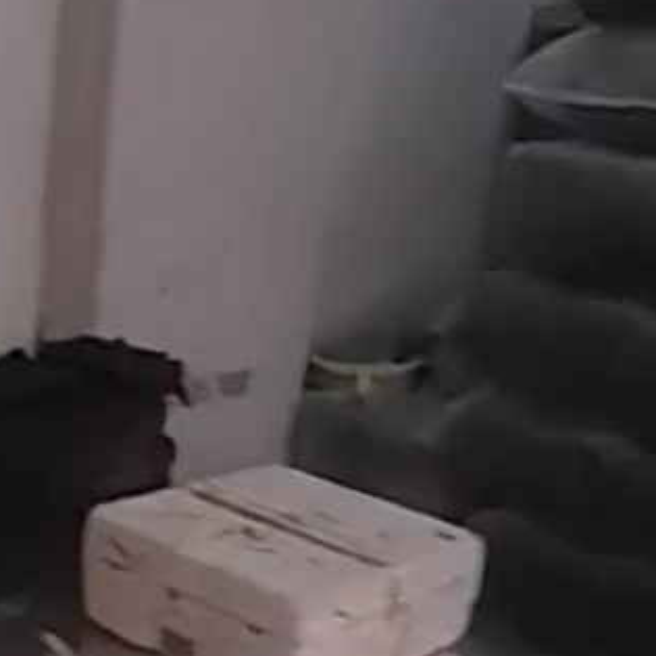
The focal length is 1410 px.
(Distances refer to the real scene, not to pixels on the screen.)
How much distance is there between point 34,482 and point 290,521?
12.92 inches

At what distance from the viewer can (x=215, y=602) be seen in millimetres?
1407

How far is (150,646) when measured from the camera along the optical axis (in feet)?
4.816

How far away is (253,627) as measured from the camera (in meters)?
1.373

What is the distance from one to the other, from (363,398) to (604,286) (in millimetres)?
489

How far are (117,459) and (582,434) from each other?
791 millimetres

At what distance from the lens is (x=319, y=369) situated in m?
2.413

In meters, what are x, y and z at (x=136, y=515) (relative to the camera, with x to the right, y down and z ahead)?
(-0.206, 0.201, 1.530)

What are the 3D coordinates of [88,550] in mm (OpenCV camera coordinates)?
(-258, 239, 1530)

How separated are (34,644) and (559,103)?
1.025m

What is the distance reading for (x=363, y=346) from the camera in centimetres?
236.9

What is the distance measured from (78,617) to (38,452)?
23.2cm

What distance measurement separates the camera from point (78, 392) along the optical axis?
176.8cm

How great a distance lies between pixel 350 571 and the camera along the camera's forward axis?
1.451 metres

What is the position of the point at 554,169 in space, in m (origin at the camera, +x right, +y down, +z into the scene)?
(0.326, -0.228, 2.032)

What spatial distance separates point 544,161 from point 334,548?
2.626 feet

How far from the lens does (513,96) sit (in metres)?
2.001

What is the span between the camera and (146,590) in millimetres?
1477
